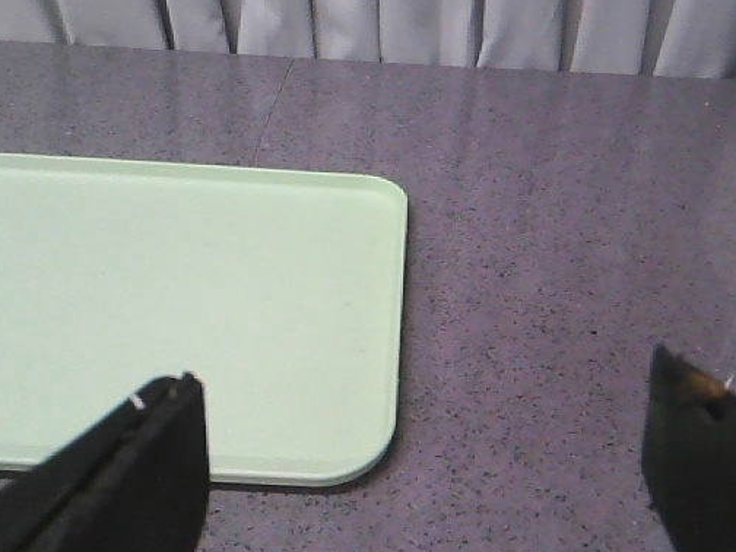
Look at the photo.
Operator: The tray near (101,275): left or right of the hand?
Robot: left
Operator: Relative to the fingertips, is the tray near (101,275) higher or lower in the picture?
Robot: higher
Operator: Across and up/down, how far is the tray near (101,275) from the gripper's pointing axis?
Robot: left: 189 mm / down: 110 mm
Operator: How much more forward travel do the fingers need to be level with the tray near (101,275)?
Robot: 298 mm
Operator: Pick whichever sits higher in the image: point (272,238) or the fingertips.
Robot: point (272,238)
